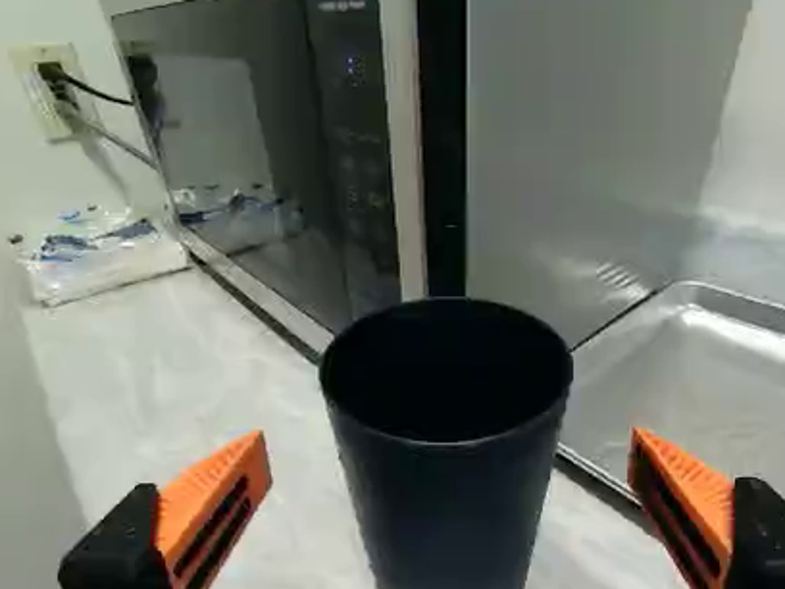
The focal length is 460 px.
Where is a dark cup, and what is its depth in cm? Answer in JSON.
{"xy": [447, 391], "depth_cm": 21.9}
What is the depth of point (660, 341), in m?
0.469
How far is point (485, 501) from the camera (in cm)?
14.6
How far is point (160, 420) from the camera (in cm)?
38.8
